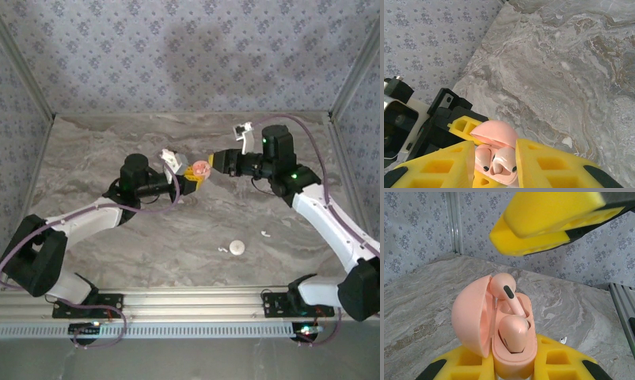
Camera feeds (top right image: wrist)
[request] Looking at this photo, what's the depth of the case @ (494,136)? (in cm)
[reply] Around 12.4 centimeters.
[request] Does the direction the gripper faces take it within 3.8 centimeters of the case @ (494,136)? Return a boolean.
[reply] True
